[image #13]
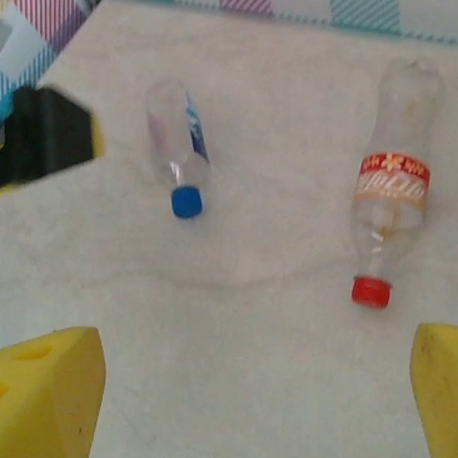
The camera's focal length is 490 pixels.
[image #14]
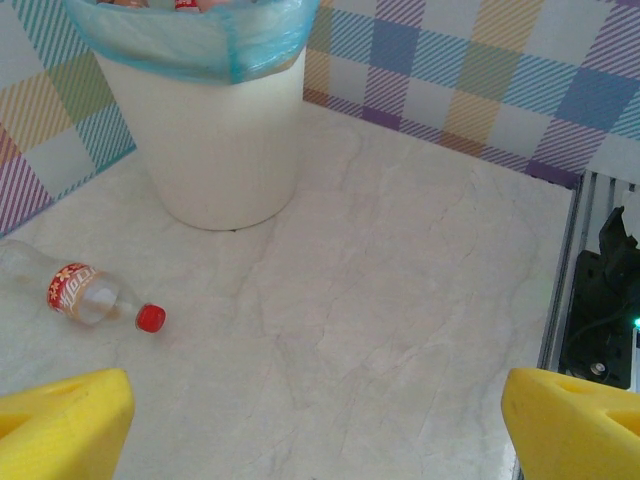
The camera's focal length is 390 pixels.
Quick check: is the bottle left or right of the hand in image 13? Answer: Right.
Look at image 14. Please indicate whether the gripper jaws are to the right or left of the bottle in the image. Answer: Right.
